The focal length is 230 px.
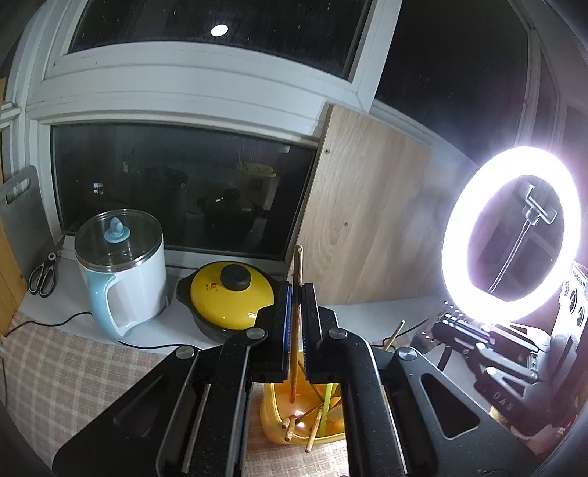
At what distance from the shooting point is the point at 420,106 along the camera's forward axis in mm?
423

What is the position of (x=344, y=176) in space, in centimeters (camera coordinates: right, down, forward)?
(8.9, -10.0, 38.6)

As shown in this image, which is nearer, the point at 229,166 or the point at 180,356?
the point at 180,356

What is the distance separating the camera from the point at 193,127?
35.7 cm

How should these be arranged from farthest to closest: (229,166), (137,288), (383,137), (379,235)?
(379,235)
(229,166)
(383,137)
(137,288)

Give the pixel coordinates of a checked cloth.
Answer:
(74, 374)

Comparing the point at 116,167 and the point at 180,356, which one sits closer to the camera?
the point at 180,356

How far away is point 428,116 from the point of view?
0.441 meters

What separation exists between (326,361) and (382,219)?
1.390 feet

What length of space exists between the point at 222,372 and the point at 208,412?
1.8 centimetres

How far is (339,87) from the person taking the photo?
0.329m

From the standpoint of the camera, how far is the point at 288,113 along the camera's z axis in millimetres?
333

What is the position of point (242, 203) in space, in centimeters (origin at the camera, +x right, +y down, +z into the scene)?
(-11.2, -6.3, 47.6)

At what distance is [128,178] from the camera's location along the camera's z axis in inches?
14.69

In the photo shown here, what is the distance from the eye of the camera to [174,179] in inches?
16.01

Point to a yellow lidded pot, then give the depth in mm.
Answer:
[230,297], 331 mm

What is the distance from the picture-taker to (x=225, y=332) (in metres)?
0.309

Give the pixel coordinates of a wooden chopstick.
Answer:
(296, 323)

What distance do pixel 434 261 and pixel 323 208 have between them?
434 millimetres

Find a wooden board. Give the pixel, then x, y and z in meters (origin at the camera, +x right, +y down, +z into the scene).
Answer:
(360, 220), at (0.131, -0.025, 0.437)

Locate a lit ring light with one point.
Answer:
(511, 235)

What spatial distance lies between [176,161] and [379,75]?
0.432 metres

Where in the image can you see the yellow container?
(272, 415)
